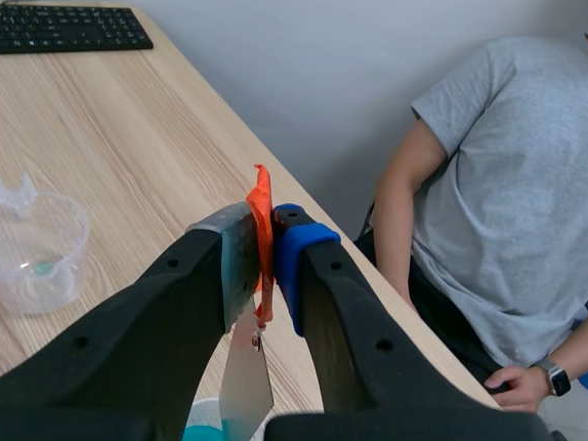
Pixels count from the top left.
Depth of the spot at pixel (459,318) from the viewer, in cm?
Close to 72.8 centimetres.
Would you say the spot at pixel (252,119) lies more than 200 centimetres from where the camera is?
no
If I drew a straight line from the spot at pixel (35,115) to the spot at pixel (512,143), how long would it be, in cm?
I get 74.0 centimetres.
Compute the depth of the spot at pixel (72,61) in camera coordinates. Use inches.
It's roughly 24.8 inches from the lens.
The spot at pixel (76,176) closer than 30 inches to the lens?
yes
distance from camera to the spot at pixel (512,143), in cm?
67.6 centimetres.
